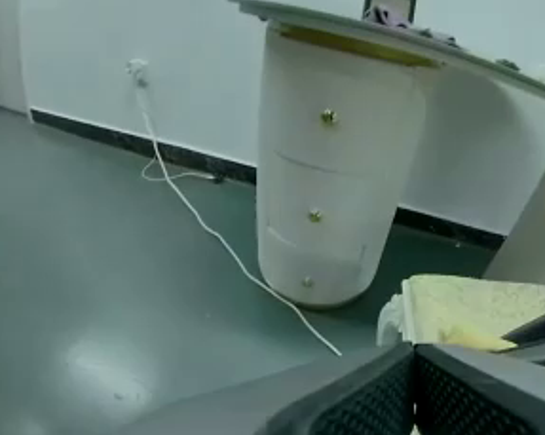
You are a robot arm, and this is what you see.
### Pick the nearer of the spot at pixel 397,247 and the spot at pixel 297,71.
The spot at pixel 297,71

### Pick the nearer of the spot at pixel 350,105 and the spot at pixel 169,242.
The spot at pixel 350,105

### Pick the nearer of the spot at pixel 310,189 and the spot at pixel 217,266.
The spot at pixel 310,189

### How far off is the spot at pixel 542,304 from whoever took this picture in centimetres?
32.6 cm

